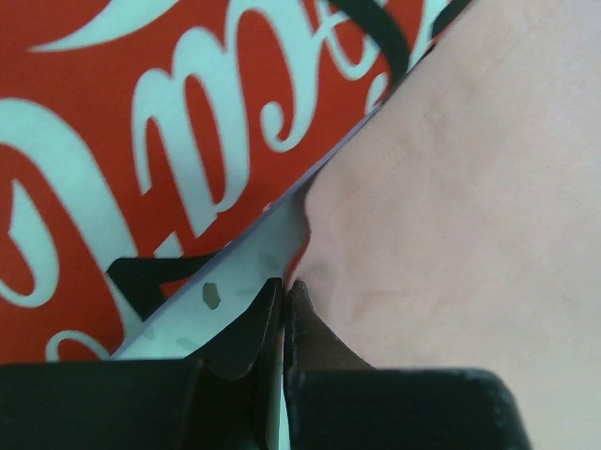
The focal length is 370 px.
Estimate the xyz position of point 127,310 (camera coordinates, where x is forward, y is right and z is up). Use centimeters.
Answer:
(9.2, -4.5, -2.1)

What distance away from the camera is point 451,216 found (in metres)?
0.168

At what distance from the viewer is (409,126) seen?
15.6 cm

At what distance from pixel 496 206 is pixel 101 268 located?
160 mm

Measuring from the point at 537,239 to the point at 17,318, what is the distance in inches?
7.84

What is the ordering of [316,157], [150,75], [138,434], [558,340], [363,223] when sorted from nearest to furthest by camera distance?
[138,434] → [150,75] → [316,157] → [363,223] → [558,340]

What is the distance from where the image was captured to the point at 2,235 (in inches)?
2.97

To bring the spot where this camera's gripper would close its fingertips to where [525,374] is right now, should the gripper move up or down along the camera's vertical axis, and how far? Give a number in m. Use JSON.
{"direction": "down", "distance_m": 0.055}

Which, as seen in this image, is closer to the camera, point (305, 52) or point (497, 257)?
point (305, 52)

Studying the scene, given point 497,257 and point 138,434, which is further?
point 497,257

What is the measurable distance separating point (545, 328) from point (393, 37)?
6.84 inches

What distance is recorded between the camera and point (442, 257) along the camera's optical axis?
0.571 feet

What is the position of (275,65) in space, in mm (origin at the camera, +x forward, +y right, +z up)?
(82, -7, 37)

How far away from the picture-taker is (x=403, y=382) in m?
0.032

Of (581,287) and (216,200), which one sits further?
(581,287)

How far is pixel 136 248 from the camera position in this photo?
84 mm

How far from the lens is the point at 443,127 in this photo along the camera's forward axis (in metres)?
0.157

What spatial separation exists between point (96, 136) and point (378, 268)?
13.2cm

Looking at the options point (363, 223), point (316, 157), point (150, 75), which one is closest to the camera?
point (150, 75)

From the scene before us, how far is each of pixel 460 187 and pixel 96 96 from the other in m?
0.145

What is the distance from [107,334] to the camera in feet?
0.303

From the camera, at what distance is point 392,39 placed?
89 mm

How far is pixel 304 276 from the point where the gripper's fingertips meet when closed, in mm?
25

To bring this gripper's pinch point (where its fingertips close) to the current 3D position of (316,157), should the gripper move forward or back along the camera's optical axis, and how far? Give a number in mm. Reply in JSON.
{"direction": "back", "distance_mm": 49}

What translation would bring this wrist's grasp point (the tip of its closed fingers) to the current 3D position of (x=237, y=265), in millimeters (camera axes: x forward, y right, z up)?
(21, -24, 7)

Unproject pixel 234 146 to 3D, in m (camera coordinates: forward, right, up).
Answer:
(0.083, -0.016, 0.018)

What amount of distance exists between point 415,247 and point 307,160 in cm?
9.5
